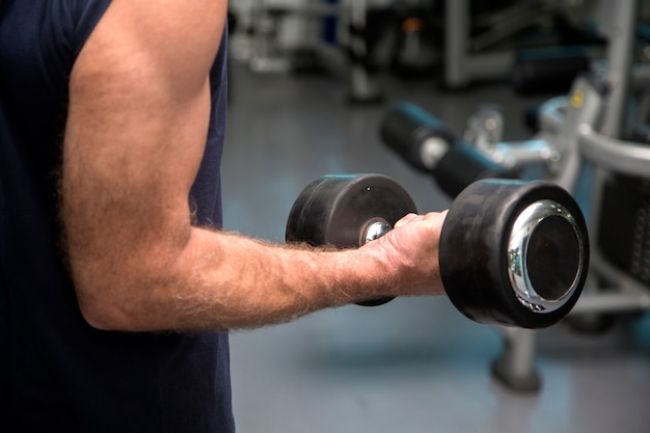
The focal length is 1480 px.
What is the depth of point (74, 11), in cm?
121.8
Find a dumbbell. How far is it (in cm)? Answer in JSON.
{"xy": [477, 241], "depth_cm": 131.8}
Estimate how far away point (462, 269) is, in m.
1.33
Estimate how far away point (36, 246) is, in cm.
134.2
